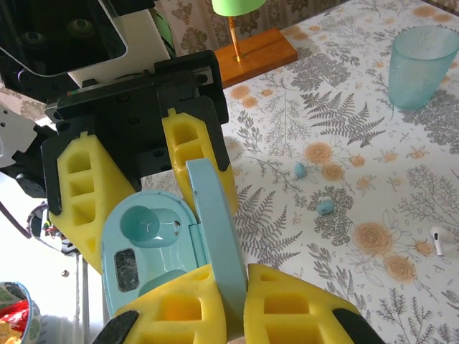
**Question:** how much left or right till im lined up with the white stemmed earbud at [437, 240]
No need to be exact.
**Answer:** right: 228mm

